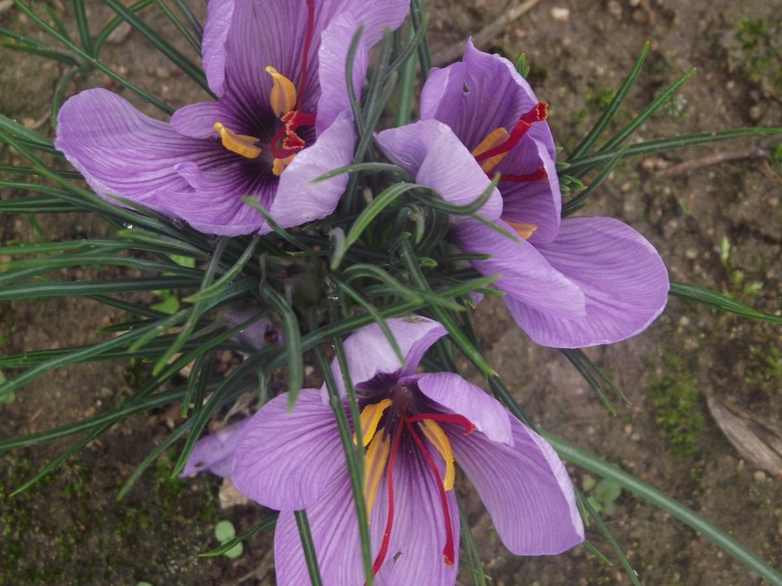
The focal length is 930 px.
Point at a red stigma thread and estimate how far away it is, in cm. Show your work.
Position in the image: (391, 501)
Endpoints: (374, 577), (402, 415)
Span in pixels = √((402 - 374)² + (577 - 415)²) = 164 px
Actual span ≈ 2.7 cm
Depth = focal length · actual span / span in pixels = 930 · 2.7 / 164 = 15.3 cm
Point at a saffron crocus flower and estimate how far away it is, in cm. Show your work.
Position in the image: (547, 245)
Endpoints: (429, 77), (624, 336)
Span in pixels = √((624 - 429)² + (336 - 77)²) = 324 px
Actual span ≈ 5.4 cm
Depth = focal length · actual span / span in pixels = 930 · 5.4 / 324 = 15.5 cm
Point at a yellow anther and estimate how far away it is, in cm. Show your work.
Position in the image: (375, 466)
Endpoints: (367, 515), (382, 430)
Span in pixels = √((382 - 367)² + (515 - 430)²) = 86 px
Actual span ≈ 1.5 cm
Depth = focal length · actual span / span in pixels = 930 · 1.5 / 86 = 16.2 cm
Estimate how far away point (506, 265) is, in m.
0.15
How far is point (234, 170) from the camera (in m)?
0.17
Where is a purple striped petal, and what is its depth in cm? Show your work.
Position in the image: (126, 149)
Endpoints: (58, 121), (223, 163)
Span in pixels = √((223 - 58)² + (163 - 121)²) = 170 px
Actual span ≈ 2.8 cm
Depth = focal length · actual span / span in pixels = 930 · 2.8 / 170 = 15.3 cm
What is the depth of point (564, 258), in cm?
16.3
